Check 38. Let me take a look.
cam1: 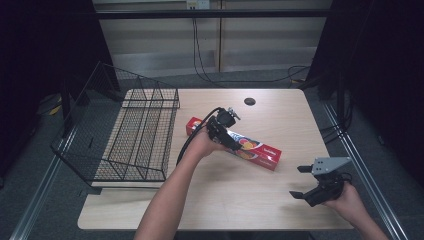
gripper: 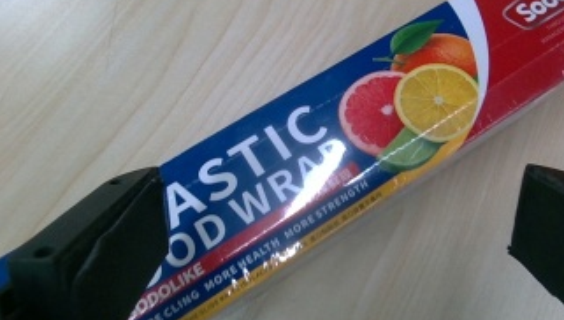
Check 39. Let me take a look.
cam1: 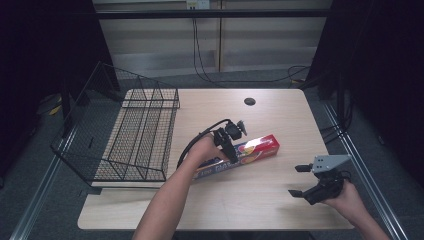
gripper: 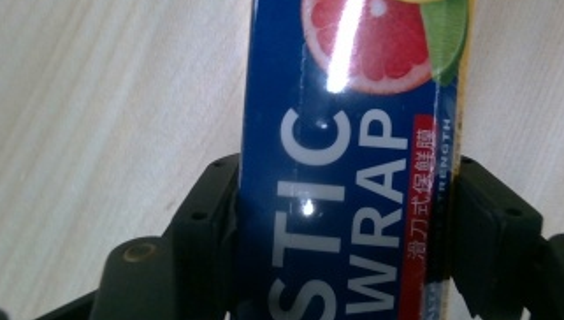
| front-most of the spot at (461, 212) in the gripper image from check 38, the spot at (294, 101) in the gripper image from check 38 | the spot at (294, 101) in the gripper image from check 38 |
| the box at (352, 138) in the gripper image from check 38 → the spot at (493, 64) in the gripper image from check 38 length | 6 centimetres |
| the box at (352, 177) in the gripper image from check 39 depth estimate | 8 centimetres |
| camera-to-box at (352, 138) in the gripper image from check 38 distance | 13 centimetres |
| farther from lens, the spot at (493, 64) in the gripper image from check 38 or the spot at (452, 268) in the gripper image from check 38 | the spot at (452, 268) in the gripper image from check 38 |
